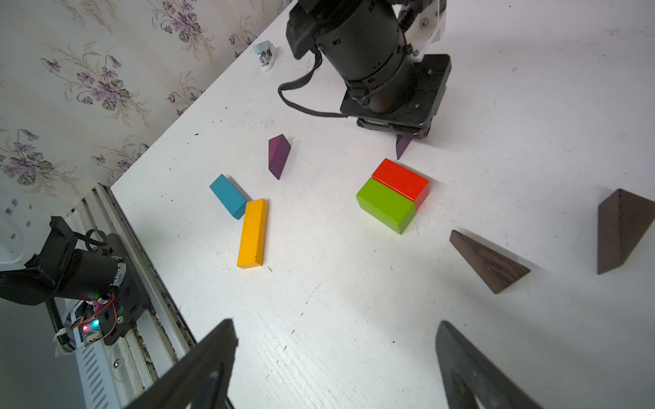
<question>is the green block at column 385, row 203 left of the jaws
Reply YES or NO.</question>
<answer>NO.</answer>
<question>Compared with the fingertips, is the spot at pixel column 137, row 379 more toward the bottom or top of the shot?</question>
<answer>The spot at pixel column 137, row 379 is closer to the bottom edge than the fingertips.</answer>
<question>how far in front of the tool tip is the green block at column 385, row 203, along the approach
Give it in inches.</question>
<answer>The remaining forward travel before the fingers are even with the green block at column 385, row 203 is 6.6 in.</answer>
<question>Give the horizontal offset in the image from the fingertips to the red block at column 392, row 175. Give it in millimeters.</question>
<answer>The off-center distance of the red block at column 392, row 175 from the gripper centerline is 72 mm right.</answer>
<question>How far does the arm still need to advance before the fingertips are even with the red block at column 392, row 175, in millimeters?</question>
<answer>Looking down the gripper's axis, the fingertips are behind the red block at column 392, row 175 by 192 mm.</answer>
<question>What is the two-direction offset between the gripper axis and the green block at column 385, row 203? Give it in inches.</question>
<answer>Aligning the claw with the green block at column 385, row 203 in the gripper's own frame takes 2.4 in right and 1.1 in down.</answer>
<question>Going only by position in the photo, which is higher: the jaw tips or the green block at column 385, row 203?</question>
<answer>In the photo, the green block at column 385, row 203 appears higher than the jaw tips.</answer>
